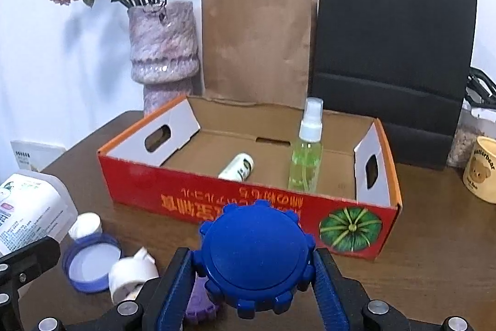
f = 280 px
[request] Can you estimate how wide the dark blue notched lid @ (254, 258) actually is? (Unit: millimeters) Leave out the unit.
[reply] 47
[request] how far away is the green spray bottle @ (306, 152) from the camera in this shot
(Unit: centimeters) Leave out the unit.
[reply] 28.3
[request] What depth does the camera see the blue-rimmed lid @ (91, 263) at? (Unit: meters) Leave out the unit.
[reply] 0.245
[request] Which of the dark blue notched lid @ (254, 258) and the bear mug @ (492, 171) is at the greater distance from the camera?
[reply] bear mug
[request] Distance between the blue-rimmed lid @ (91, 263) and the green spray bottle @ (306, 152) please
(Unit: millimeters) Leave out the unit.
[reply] 248
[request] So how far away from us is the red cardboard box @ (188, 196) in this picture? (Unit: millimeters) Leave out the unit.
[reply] 281
